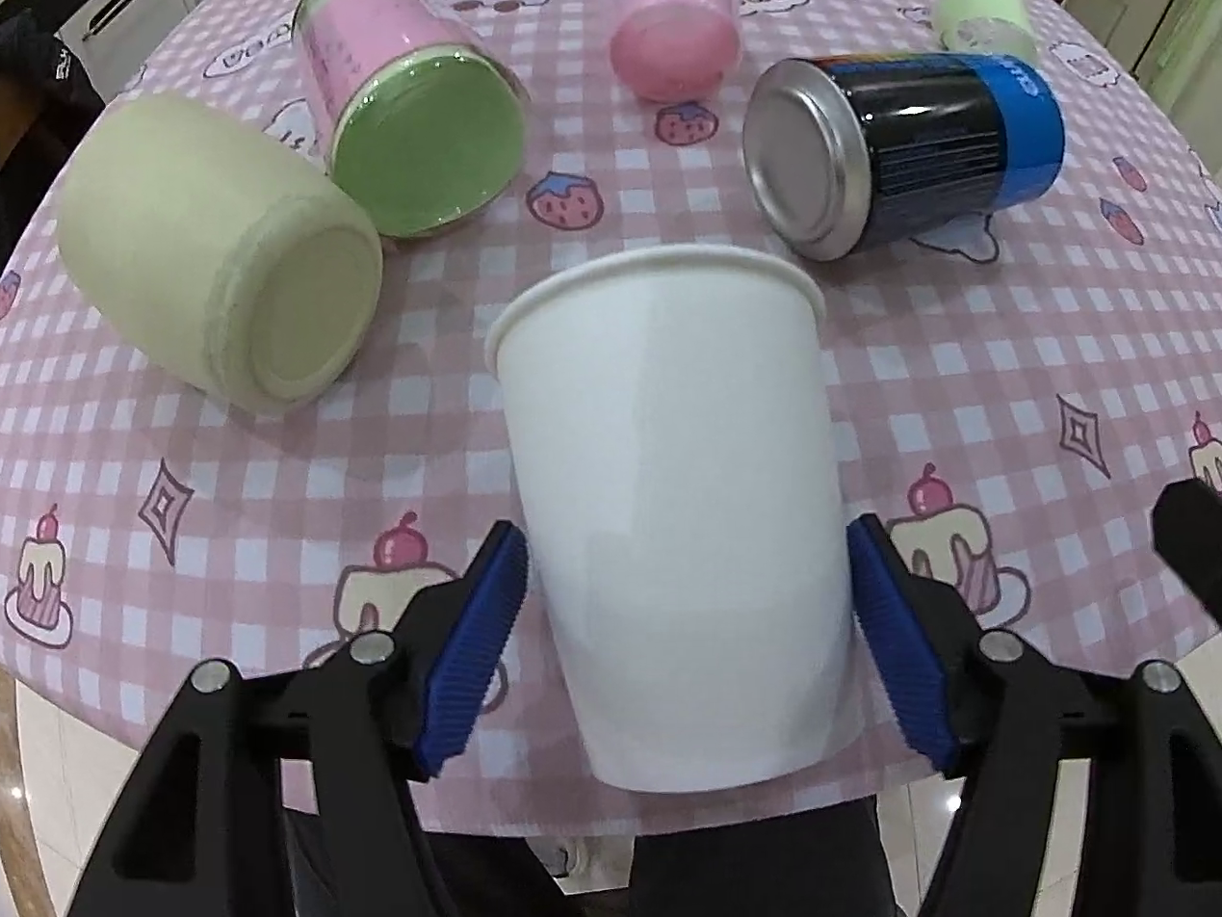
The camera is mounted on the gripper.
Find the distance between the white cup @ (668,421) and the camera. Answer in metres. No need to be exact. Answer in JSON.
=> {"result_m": 0.09}
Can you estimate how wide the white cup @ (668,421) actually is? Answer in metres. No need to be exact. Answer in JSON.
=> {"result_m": 0.06}
